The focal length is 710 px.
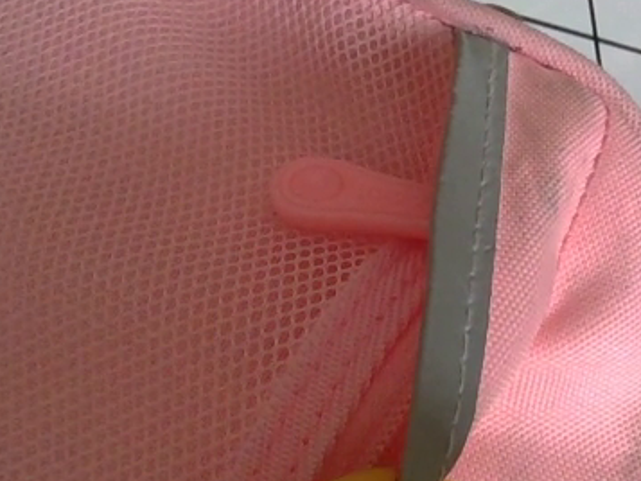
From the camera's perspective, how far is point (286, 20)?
7.09 inches

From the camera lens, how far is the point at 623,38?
46.7cm

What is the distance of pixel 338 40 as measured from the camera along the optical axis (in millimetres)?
174

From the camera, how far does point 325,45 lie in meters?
0.176

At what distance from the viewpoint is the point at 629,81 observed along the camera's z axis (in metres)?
0.456

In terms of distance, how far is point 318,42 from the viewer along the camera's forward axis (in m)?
0.176

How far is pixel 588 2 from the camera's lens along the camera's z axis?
463 millimetres

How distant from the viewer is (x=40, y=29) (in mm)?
190
